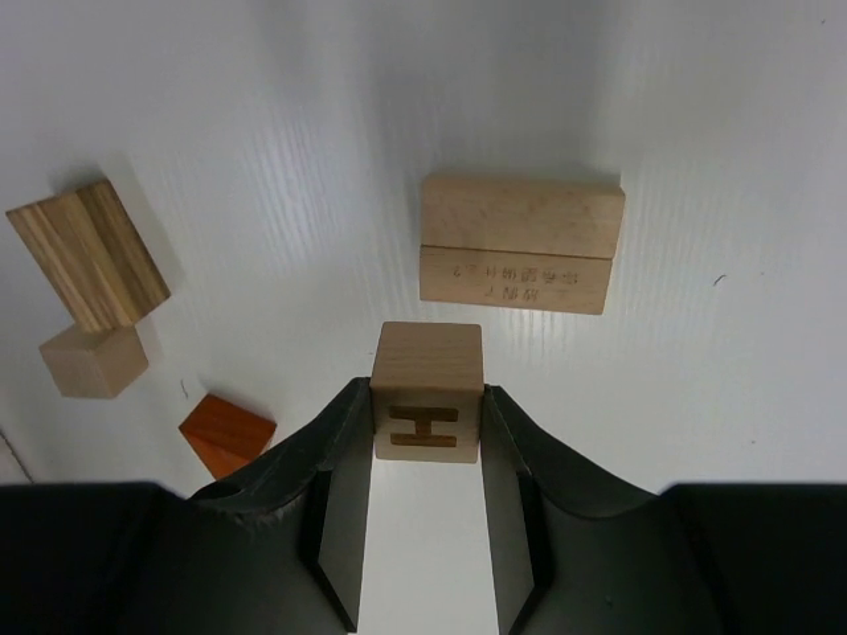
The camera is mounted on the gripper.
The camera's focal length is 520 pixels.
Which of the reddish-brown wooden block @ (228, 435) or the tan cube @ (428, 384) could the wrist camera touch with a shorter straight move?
The tan cube.
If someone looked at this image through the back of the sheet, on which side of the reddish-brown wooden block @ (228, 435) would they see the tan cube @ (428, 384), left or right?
Left.
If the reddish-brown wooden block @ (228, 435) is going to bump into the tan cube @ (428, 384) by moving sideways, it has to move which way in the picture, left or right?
Right.
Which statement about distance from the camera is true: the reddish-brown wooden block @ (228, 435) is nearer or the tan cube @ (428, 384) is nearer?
The tan cube is nearer.
